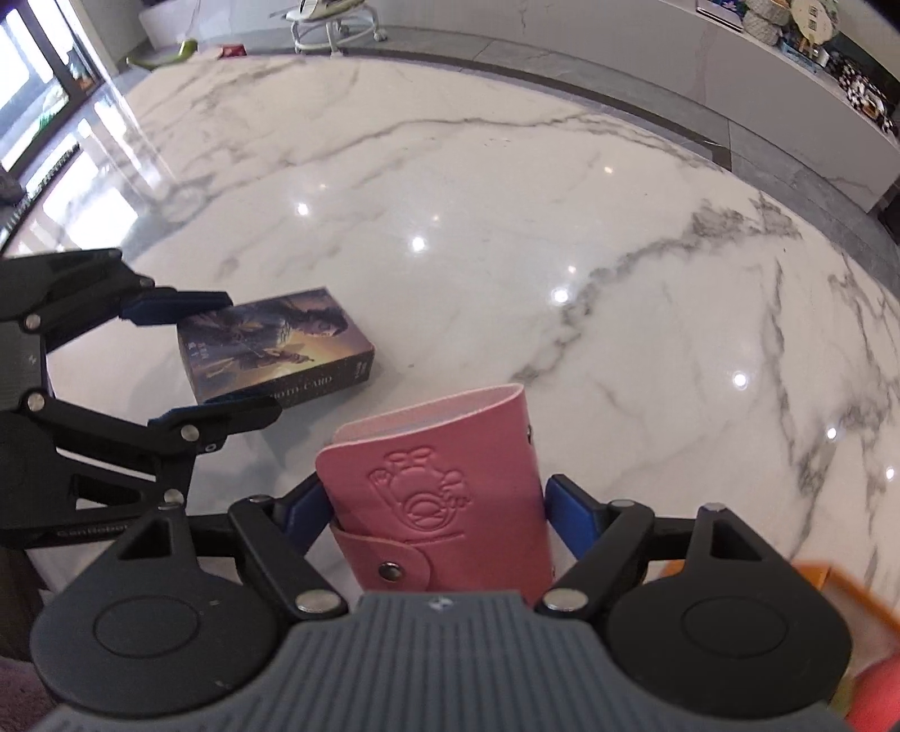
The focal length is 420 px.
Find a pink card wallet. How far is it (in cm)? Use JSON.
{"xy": [432, 489], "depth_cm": 11.6}
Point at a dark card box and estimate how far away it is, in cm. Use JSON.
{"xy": [295, 349], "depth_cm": 18.9}
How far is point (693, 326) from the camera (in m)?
0.232
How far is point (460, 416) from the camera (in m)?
0.113
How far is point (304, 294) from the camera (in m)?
0.216
